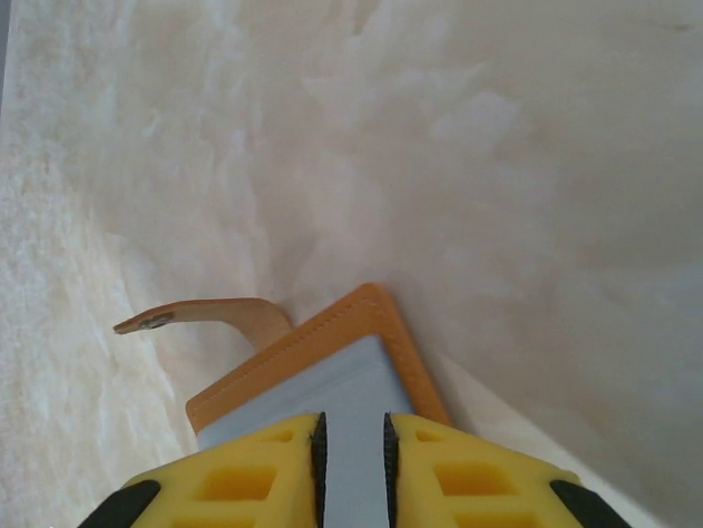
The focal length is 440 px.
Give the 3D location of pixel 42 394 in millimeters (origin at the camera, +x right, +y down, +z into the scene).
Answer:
(-217, 92, 304)

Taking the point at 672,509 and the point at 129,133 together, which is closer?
the point at 672,509

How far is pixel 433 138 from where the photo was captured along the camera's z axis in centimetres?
11.1

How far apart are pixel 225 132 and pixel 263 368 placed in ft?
0.289

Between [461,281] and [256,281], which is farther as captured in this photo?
[256,281]

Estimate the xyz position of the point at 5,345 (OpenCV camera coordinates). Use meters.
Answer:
(-0.284, 0.067, 0.356)

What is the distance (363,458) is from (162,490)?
0.063 metres

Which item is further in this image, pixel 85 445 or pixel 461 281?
pixel 85 445

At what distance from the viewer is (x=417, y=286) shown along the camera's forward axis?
115 millimetres

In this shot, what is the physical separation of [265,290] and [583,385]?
101 millimetres

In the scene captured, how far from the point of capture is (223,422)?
0.494 ft

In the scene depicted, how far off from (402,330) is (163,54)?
0.163 m

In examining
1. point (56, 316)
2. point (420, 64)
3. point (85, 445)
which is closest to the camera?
point (420, 64)

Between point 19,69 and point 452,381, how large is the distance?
0.366 meters

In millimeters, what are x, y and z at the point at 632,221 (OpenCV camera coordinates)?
(55, -8, 85)

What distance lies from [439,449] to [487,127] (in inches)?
2.82

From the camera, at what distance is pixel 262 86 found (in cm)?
15.1

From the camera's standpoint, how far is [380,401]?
0.114 meters

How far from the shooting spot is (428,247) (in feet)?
0.371

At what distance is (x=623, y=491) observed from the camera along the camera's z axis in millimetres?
87

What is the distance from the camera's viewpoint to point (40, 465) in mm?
311

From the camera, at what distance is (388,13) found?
0.387 feet

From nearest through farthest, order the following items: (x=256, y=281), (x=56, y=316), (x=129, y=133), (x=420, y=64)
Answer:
1. (x=420, y=64)
2. (x=256, y=281)
3. (x=129, y=133)
4. (x=56, y=316)
